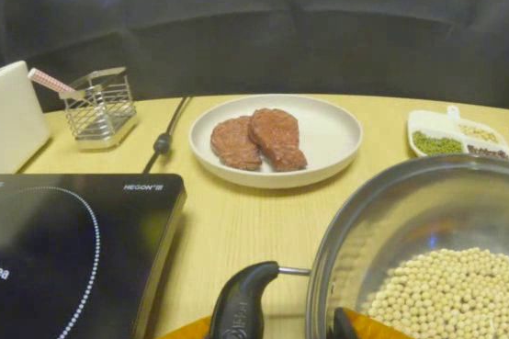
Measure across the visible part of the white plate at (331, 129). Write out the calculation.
Physical span: about 21.2 cm
Edges: (190, 141), (360, 141)
Span in the image = 360 - 190 = 170 px
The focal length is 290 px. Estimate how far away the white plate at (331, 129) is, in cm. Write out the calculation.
Depth = focal length * physical span / span in the image = 290 * 21.2 / 170 = 36.2 cm
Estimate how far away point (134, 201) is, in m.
0.20
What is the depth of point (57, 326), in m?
0.11
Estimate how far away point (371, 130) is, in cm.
40.9
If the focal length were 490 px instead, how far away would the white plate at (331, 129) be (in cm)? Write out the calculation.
Depth = focal length * physical span / span in the image = 490 * 21.2 / 170 = 61.1 cm
